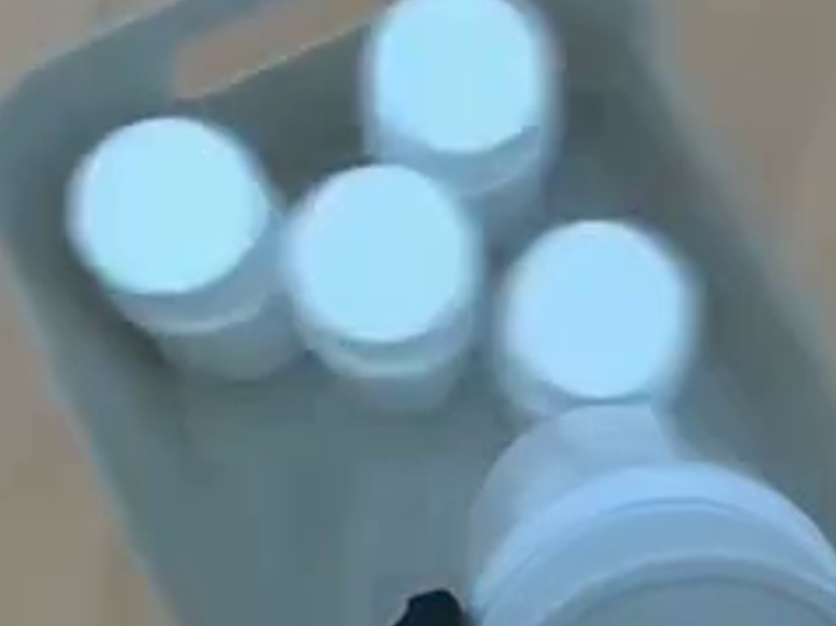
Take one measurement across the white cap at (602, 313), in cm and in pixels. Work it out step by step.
Physical span ≈ 4.0 cm
Edges: (497, 328), (698, 301)
Apparent span = sqrt((698 - 497)^2 + (328 - 301)^2) = 203 px
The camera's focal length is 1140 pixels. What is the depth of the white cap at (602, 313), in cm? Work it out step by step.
Distance from the camera = focal length * physical span / apparent span = 1140 * 4.0 / 203 = 22.5 cm
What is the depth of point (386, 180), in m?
0.222
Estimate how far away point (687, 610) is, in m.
0.087
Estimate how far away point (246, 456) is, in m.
0.285
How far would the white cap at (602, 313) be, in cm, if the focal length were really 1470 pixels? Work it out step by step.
Distance from the camera = focal length * physical span / apparent span = 1470 * 4.0 / 203 = 29.0 cm
